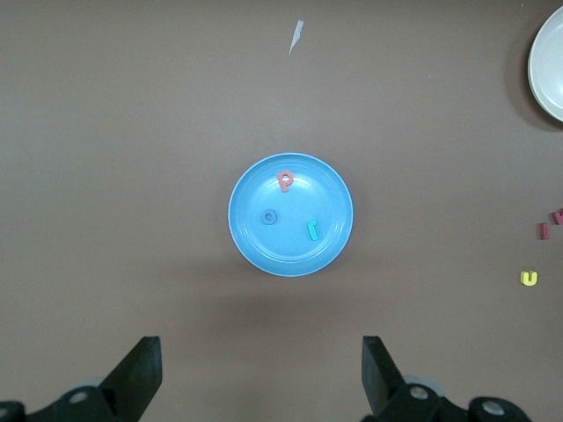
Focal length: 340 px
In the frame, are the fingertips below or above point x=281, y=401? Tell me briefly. The fingertips appear above point x=281, y=401 in the frame.
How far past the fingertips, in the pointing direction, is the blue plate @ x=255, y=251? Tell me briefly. 386 millimetres more.
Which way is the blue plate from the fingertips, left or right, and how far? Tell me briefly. 37 millimetres left, roughly.
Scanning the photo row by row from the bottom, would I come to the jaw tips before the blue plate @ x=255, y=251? Yes.
